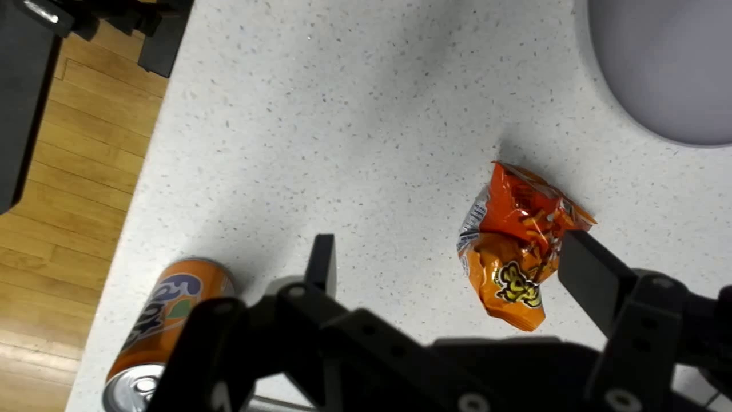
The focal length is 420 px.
Q1. What's the depth to pixel (393, 185)?
A1. Estimated at 0.31 meters.

Q2. Camera distance of pixel (198, 101)?
A2. About 0.27 meters from the camera.

Q3. Tell me the distance between the camera and pixel (292, 142).
A3. Approximately 0.28 meters.

